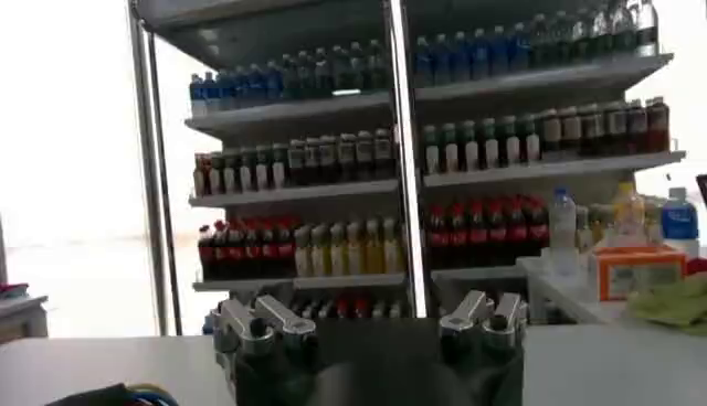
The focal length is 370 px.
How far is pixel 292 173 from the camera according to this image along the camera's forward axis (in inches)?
59.43

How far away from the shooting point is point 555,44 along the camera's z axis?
53.13 inches

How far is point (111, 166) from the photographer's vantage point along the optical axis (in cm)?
234.3

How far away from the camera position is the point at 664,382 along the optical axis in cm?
43.2

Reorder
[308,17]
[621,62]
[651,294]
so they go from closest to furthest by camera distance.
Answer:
[651,294]
[621,62]
[308,17]

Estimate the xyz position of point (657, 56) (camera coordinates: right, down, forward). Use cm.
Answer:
(105.5, -53.9, 127.4)

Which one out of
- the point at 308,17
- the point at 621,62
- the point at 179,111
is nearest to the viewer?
the point at 621,62

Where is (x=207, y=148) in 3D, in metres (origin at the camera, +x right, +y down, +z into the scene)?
(-0.906, -0.371, 2.197)

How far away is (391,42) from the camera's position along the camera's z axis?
50.14 inches

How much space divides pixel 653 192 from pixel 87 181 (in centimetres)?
314.0

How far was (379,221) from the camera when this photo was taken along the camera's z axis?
146.7 centimetres

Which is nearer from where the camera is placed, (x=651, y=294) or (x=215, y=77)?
(x=651, y=294)

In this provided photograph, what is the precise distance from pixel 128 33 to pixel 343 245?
2.04 m

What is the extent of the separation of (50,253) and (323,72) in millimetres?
2321

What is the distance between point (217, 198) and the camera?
154.2cm

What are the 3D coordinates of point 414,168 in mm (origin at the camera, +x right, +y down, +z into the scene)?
(199, -146, 1276)

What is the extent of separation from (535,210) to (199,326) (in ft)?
6.52

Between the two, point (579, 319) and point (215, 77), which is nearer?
point (579, 319)

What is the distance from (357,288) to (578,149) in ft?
3.34

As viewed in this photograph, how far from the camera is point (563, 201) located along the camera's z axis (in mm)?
922

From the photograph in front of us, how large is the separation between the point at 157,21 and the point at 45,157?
66.52 inches

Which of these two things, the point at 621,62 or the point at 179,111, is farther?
the point at 179,111

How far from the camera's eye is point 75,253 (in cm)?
241.6
